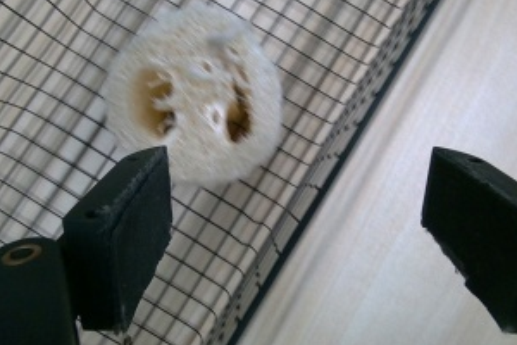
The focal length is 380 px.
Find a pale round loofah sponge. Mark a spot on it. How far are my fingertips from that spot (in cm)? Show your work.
Where the fingertips would meet: at (297, 171), depth: about 11.4 cm
Pale round loofah sponge: at (193, 94), depth: about 12.7 cm
Ahead = object depth - fingertip depth = 12.7 - 11.4 = 1.3 cm
Right of the fingertips: about -3.4 cm
Down from the fingertips: about -2.5 cm
Distance = sqrt(ahead^2 + right^2 + down^2) = sqrt(1.3^2 + (-3.4)^2 + (-2.5)^2) = 4.4 cm
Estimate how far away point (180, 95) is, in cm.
12.7
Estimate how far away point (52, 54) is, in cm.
20.5
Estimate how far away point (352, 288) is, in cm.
20.0
